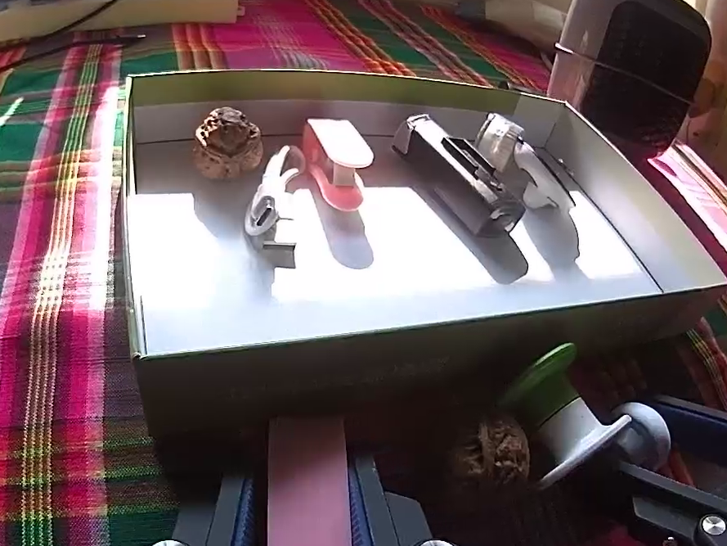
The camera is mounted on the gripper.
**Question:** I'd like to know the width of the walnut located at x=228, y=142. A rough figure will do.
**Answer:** 1 in

